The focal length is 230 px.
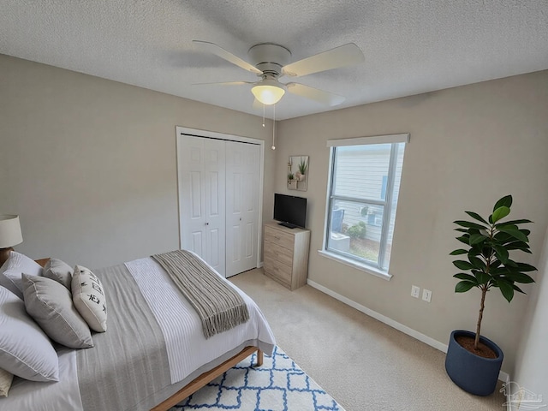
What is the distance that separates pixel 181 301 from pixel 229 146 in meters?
2.21

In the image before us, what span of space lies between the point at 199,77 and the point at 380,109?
1.90 m

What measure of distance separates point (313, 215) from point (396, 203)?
1119 mm

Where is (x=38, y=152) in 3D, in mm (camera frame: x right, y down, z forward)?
(-2032, -454, 1960)

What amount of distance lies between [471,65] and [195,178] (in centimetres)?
284

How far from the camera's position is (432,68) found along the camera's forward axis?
1.68 m

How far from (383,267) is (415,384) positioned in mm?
1090

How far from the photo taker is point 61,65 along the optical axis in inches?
76.1

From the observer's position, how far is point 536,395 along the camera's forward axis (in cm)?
120

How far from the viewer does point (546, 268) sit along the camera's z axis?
4.82 feet

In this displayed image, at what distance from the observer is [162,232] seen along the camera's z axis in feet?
9.07

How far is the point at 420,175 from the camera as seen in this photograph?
224 centimetres

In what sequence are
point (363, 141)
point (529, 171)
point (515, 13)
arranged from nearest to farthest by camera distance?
point (515, 13) < point (529, 171) < point (363, 141)

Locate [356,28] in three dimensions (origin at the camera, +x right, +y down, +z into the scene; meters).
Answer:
(0.46, -0.99, 1.28)

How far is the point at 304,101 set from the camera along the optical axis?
8.44ft

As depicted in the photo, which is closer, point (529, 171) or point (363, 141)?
point (529, 171)

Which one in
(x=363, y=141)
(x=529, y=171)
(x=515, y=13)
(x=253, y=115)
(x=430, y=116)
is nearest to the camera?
(x=515, y=13)

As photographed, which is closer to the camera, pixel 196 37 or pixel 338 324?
pixel 196 37

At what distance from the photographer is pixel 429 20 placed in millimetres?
1171

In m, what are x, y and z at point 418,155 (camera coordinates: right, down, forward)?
(1.42, -0.49, 2.24)

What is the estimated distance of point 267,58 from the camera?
150 cm

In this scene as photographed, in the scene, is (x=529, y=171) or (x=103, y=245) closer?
(x=529, y=171)

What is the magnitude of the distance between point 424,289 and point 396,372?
2.66 feet
